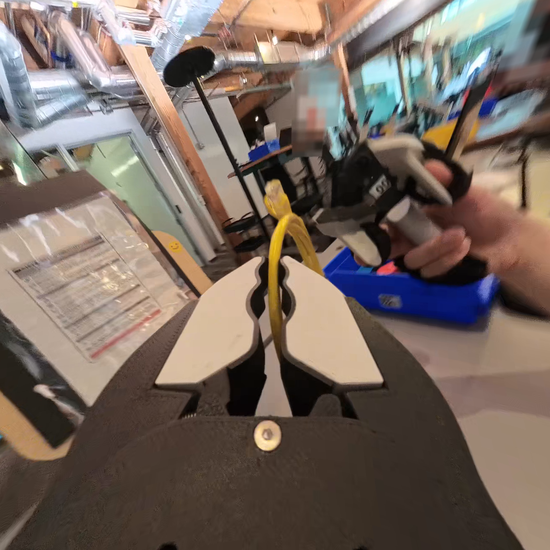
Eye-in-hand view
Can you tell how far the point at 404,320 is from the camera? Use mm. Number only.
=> 460
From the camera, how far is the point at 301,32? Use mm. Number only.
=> 4859
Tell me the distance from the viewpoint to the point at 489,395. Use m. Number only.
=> 0.297
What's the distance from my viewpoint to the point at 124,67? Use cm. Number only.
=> 277.4
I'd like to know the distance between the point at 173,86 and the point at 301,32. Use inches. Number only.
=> 196.3
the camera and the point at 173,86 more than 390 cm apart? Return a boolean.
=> false
